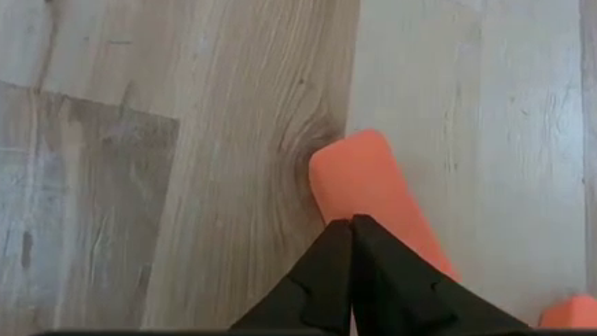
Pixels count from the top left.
Is the separation between pixel (72, 328) and the camera under 4 centimetres? (Y/N) N
How far away does pixel (327, 276) sit from the point where this was shot? Don't use digits. Seven centimetres
Order pixel (95, 221) and pixel (431, 284) by distance to the camera: which is closest? Pixel (431, 284)
Looking at this photo, is pixel (356, 135) farther from the camera than pixel (303, 281)? (Y/N) Y
What distance separates pixel (567, 320) from the camera? Don't use digits. Twelve centimetres
